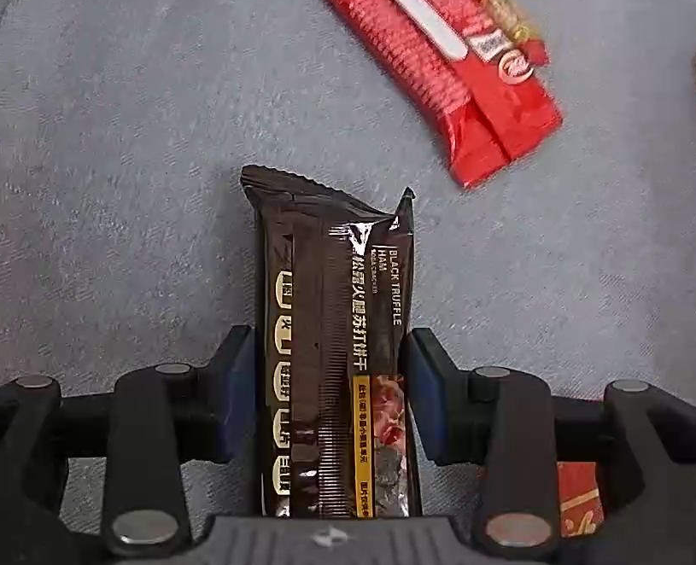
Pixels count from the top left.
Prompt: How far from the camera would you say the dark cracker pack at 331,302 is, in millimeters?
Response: 153 millimeters

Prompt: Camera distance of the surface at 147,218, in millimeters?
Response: 190 millimeters

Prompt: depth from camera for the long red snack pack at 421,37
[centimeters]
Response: 22.9 centimeters

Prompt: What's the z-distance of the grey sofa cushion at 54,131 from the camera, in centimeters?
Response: 18.8 centimeters

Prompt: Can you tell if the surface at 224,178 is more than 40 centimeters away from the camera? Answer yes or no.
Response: No

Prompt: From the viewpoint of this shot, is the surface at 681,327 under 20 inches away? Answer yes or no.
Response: Yes

